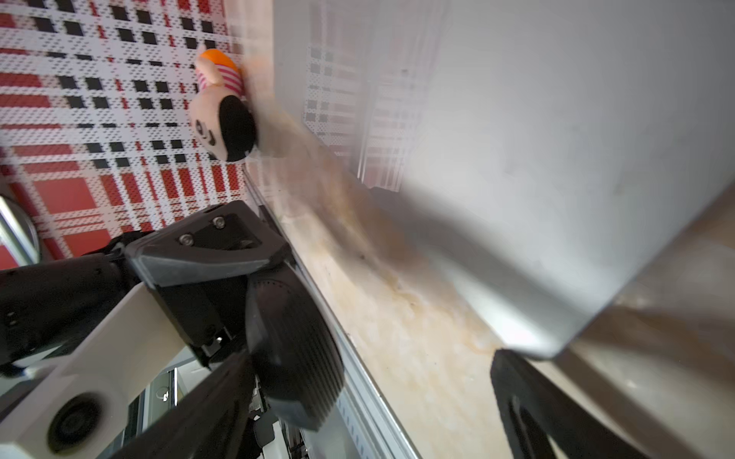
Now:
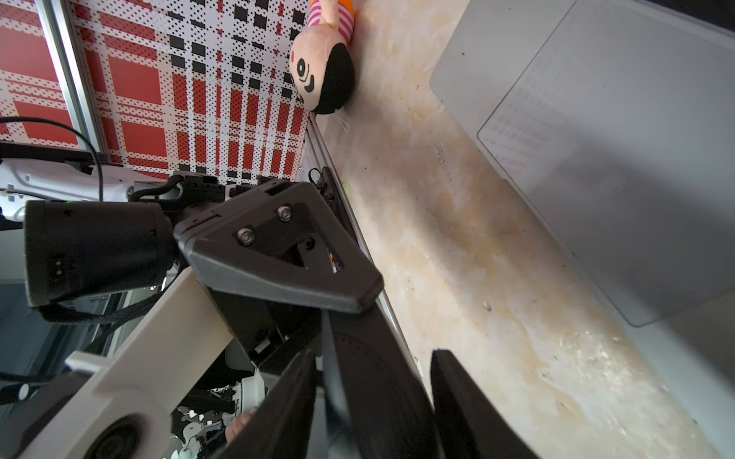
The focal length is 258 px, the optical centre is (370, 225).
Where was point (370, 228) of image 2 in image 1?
[296, 239]
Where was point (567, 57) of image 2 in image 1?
[324, 39]
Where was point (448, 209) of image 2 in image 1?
[322, 191]
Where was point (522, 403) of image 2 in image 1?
[396, 320]
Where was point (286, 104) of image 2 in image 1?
[216, 165]
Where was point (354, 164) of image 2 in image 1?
[274, 191]
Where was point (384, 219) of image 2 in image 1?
[300, 226]
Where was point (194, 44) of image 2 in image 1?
[111, 143]
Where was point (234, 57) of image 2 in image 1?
[153, 142]
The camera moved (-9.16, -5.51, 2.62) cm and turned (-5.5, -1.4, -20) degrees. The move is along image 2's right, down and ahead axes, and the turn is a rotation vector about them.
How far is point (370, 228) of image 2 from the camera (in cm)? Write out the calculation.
In image 1: (296, 239)
Lens distortion: small
With the camera's turn undone = (296, 239) rotated by (5.5, 1.4, 20) degrees = (306, 190)
Disparity in x = 306 - 370 = -64 px
Pixels from centre = 306 - 370 = -64 px
Depth = (focal length × move right - pixels from centre × move ahead) / disparity = (258 × (-9.16) - (-64) × 2.62) / (-64) = (-2363.28 - (-167.68)) / (-64) = -2195.6 / (-64) = 34.3 cm
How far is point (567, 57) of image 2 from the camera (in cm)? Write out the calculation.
In image 1: (324, 39)
Lens distortion: small, but non-square pixels can throw off triangulation
Depth by eye ≈ 14.4 cm
